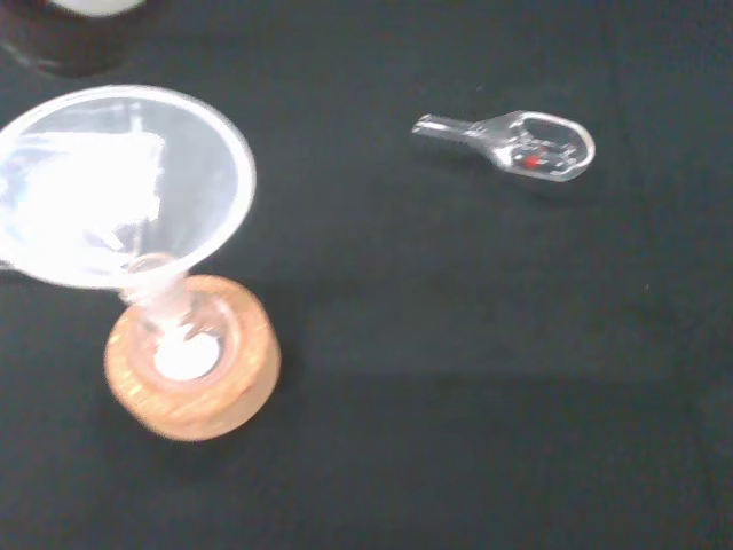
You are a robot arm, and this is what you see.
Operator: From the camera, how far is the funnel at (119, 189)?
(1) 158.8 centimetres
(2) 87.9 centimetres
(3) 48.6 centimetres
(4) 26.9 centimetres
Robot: (4) 26.9 centimetres
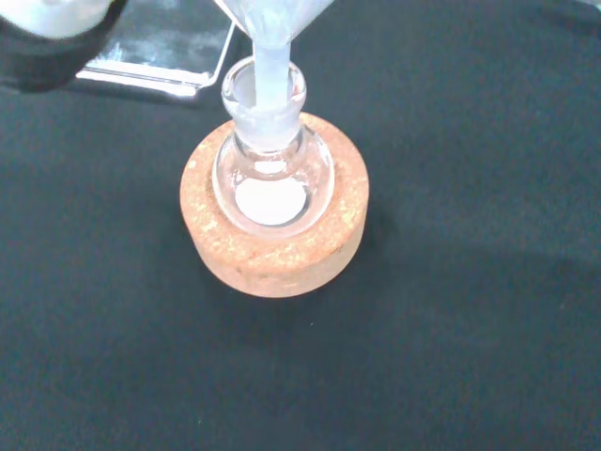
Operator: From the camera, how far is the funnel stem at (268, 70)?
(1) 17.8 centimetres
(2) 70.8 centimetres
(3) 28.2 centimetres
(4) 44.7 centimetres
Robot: (1) 17.8 centimetres
